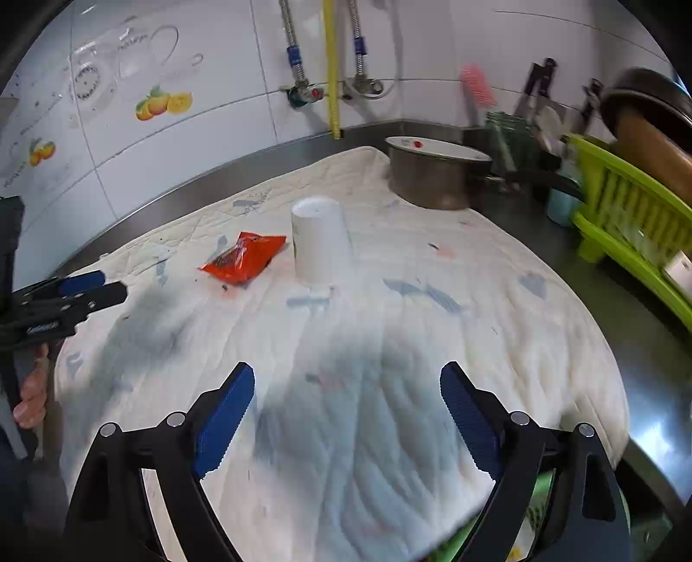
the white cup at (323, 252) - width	58mm
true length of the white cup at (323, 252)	98mm
